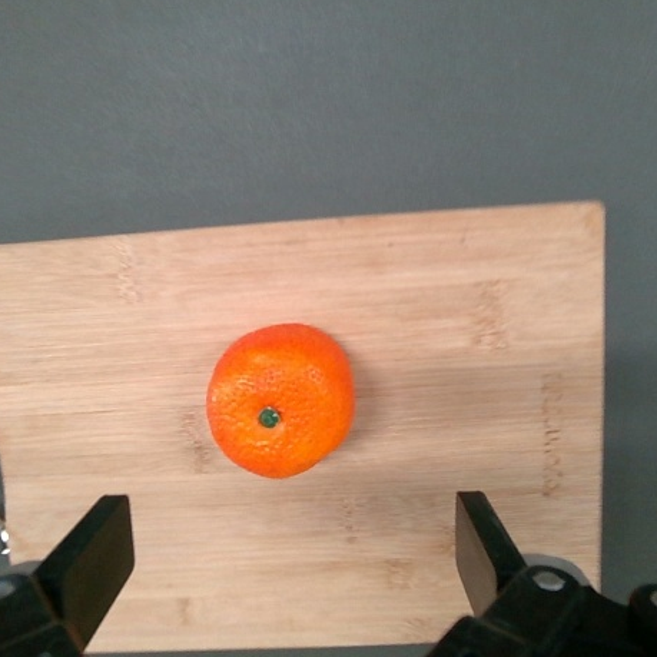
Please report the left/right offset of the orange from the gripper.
1.1cm to the left
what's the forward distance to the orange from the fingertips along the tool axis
7.5cm
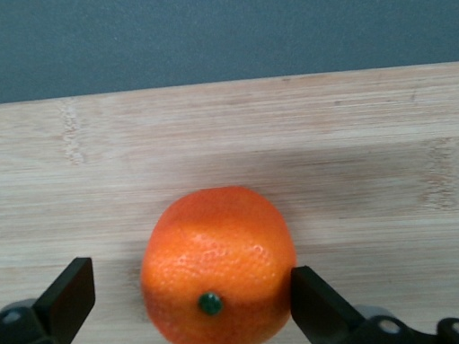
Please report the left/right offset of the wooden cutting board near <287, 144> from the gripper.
4.5cm to the right
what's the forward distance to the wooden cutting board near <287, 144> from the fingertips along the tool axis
1.5cm
